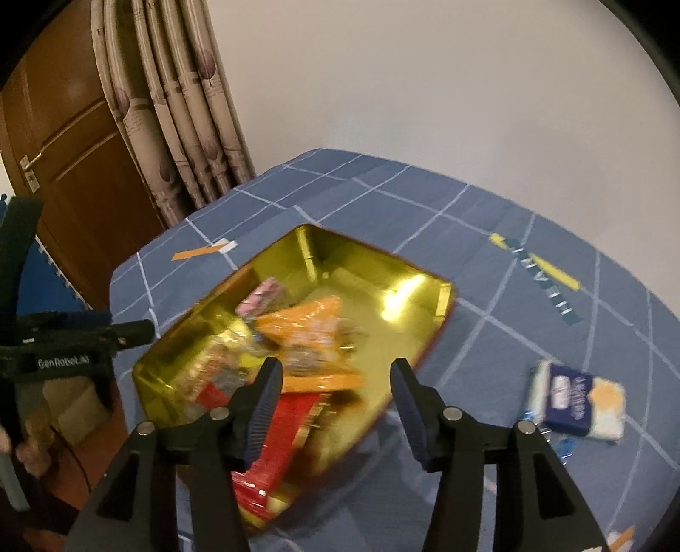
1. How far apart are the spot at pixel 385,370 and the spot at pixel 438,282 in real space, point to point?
8.2 centimeters.
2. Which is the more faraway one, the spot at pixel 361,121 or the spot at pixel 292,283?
The spot at pixel 361,121.
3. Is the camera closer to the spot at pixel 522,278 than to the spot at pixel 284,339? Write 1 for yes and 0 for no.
0
